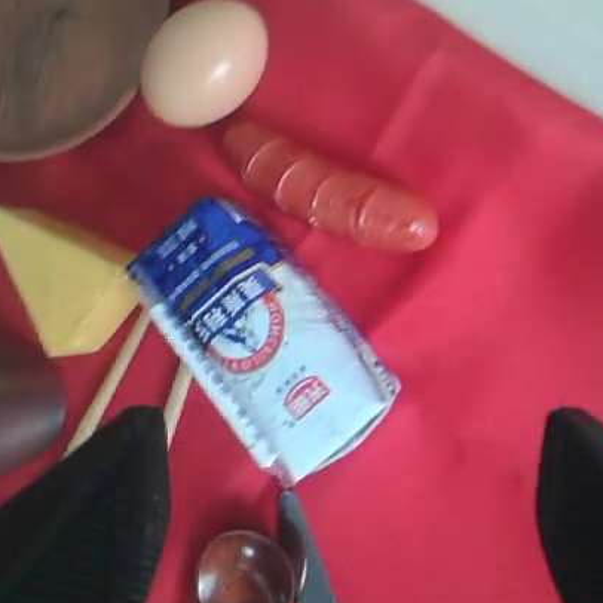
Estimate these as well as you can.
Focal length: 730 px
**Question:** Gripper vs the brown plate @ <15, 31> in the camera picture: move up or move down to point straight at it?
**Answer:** up

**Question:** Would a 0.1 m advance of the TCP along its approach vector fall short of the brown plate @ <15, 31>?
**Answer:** yes

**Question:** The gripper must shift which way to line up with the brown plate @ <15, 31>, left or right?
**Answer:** left

